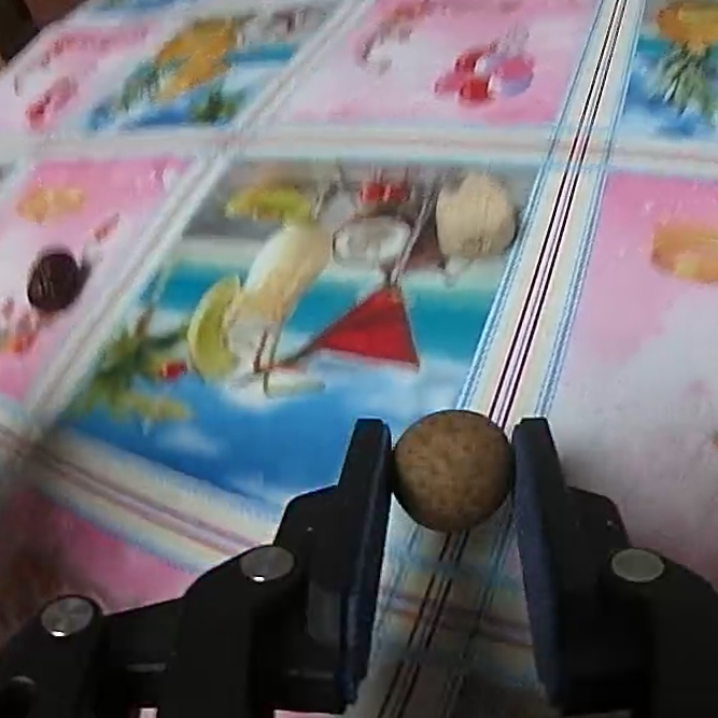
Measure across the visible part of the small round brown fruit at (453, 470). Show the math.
True span ≈ 2.1 cm
Edge pixels: (453, 410), (453, 532)
Span in the image = 532 - 410 = 122 px
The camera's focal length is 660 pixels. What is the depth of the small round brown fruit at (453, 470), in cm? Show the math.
Depth = focal length · true span / span in the image = 660 · 2.1 / 122 = 11.4 cm
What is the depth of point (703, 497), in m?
0.125
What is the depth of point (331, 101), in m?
0.263
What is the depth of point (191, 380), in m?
0.175
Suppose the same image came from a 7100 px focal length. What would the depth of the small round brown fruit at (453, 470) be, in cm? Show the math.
Depth = focal length · true span / span in the image = 7100 · 2.1 / 122 = 122.2 cm
